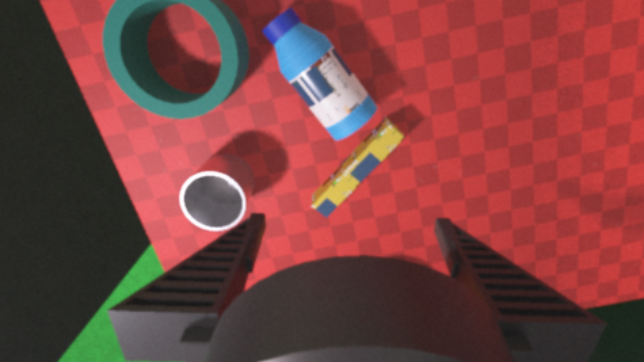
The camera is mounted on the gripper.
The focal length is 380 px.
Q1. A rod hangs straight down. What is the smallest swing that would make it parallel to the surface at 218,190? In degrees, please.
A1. Approximately 90°

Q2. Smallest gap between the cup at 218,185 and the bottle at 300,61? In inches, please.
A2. Approximately 3.4 inches

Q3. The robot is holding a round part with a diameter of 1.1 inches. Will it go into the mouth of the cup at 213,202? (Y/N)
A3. Y

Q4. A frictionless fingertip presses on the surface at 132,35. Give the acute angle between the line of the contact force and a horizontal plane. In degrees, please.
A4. Approximately 0°

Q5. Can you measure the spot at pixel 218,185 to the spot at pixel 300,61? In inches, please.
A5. Approximately 6.1 inches

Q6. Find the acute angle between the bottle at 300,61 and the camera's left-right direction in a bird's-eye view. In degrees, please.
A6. Approximately 52°

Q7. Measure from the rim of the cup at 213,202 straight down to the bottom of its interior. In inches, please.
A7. Approximately 1.9 inches

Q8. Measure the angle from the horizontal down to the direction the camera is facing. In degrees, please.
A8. Approximately 68°

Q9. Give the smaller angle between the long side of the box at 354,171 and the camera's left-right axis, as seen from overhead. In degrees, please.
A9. Approximately 49°

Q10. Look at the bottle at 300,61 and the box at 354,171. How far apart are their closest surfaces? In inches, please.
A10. Approximately 0.7 inches

